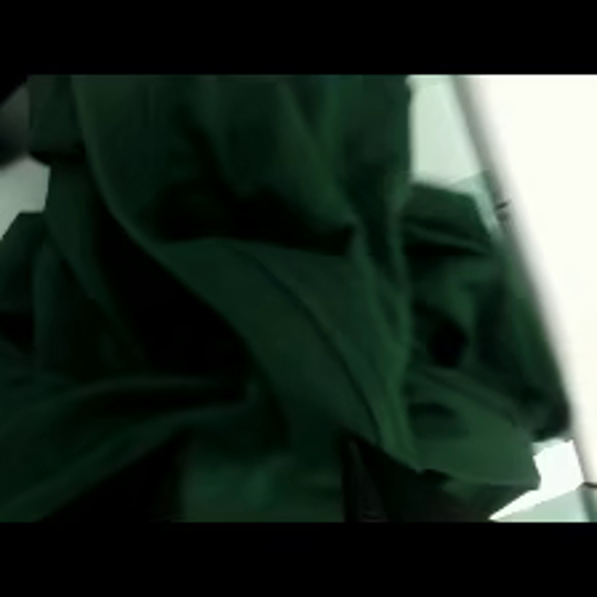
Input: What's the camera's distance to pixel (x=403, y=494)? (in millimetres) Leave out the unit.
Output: 145
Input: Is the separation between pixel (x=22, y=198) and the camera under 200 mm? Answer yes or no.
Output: no
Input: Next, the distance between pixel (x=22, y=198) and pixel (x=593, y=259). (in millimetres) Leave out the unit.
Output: 267
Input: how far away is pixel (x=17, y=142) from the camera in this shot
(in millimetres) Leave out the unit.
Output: 242
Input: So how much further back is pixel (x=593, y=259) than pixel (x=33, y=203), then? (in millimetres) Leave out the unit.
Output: 56
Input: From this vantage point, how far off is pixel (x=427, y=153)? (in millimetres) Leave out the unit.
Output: 282
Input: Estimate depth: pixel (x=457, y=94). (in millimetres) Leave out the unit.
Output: 280
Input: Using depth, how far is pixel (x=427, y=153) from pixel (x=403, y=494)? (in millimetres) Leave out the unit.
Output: 188
